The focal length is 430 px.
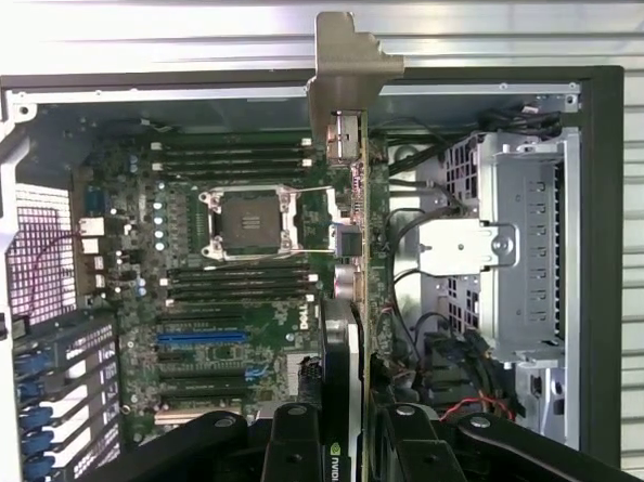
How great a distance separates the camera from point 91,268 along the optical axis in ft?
1.376

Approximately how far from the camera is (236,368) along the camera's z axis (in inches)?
17.43

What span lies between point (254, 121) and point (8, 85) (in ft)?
0.620

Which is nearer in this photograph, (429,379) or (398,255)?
(429,379)

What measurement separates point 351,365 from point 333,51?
0.093m

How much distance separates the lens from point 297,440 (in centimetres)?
9.1

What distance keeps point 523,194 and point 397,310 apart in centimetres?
16.4

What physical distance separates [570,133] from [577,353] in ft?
0.518

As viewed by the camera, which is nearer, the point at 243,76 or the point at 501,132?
the point at 243,76

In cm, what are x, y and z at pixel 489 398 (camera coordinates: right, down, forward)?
(14.4, 13.5, 36.1)

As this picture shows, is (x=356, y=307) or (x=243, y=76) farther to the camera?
(x=243, y=76)

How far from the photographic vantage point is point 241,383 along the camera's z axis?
17.45 inches

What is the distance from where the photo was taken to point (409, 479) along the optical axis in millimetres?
76

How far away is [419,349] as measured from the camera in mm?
446

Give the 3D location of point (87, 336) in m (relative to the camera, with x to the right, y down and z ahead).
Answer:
(-0.209, 0.085, 0.376)

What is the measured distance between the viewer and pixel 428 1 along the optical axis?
18.28 inches

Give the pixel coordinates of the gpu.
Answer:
(351, 257)

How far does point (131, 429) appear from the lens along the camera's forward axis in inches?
17.35
